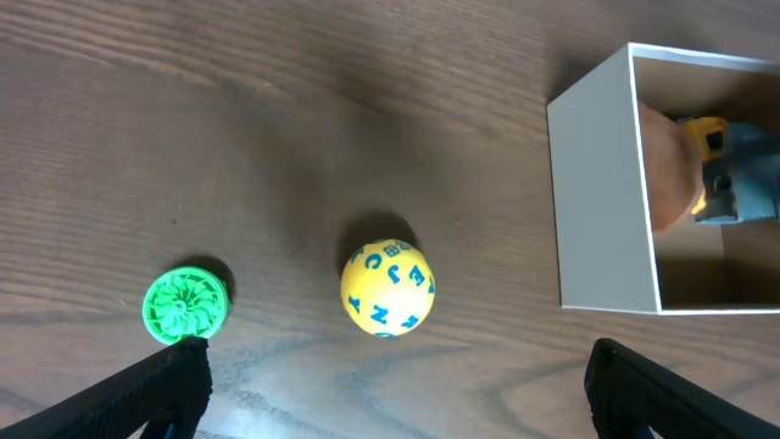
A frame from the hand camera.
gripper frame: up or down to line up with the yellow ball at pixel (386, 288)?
Down

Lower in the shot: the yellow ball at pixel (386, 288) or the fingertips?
The fingertips

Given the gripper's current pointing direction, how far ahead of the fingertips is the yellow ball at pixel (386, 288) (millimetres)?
135 mm

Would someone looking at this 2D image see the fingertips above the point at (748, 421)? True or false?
True

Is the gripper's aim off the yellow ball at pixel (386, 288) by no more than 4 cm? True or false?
False

